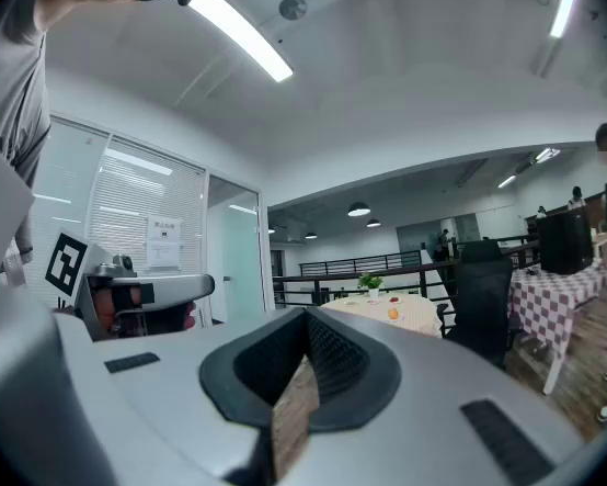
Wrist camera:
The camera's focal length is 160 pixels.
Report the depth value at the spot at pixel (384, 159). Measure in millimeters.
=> approx. 1830 mm
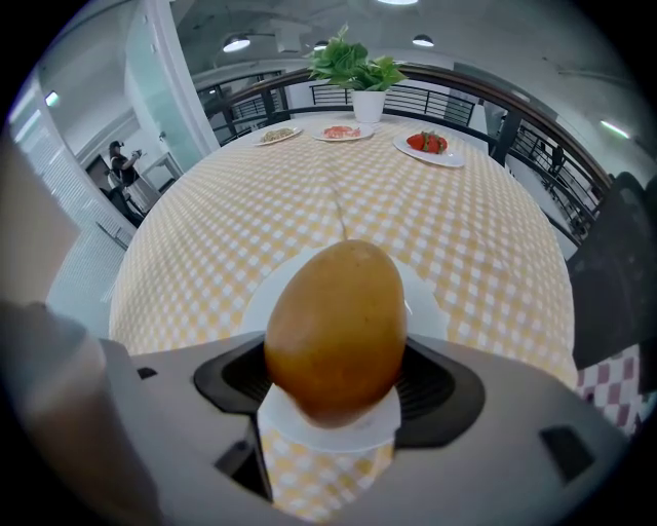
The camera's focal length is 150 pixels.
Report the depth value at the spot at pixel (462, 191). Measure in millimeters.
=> approx. 183 mm
